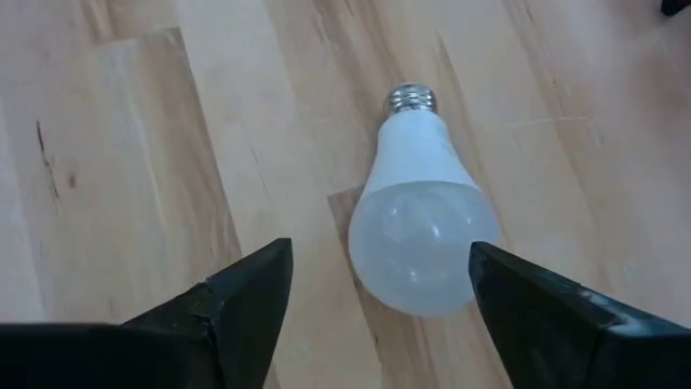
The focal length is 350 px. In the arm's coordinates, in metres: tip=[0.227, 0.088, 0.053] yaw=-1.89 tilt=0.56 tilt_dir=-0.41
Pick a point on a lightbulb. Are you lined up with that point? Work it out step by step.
Lightbulb: at (423, 215)
Where the gripper would land: (378, 260)
Gap right in the image ≈ 0.015 m
Gap up in the image ≈ 0.015 m
Image right, in the arm's axes = (cos(yaw), sin(yaw)) = (cos(-1.89), sin(-1.89)) = (-0.314, -0.949)
Image up, in the arm's axes = (-sin(yaw), cos(yaw)) = (0.949, -0.314)
Move = gap right × image right + gap up × image up = 0.015 × (-0.314, -0.949) + 0.015 × (0.949, -0.314) = (0.010, -0.019) m
New position = tip + move = (0.227, 0.088) + (0.010, -0.019) = (0.237, 0.069) m
Length of the move = √(0.010² + (-0.019)²) = 0.021 m
Lined up (within 0.02 m)? 0.021 ≥ 0.02, so no
